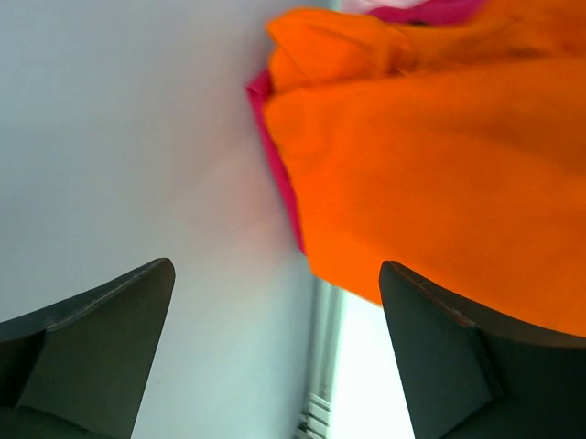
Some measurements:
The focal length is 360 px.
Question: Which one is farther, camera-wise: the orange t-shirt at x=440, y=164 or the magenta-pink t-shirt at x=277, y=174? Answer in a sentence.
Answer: Given the orange t-shirt at x=440, y=164 and the magenta-pink t-shirt at x=277, y=174, the farther one from the lens is the magenta-pink t-shirt.

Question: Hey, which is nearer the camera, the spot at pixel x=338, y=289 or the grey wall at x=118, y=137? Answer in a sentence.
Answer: Of the spot at pixel x=338, y=289 and the grey wall at x=118, y=137, nearest the camera position is the grey wall at x=118, y=137.

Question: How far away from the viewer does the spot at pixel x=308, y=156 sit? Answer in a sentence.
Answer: The distance from the camera to the spot at pixel x=308, y=156 is 27.1 cm.

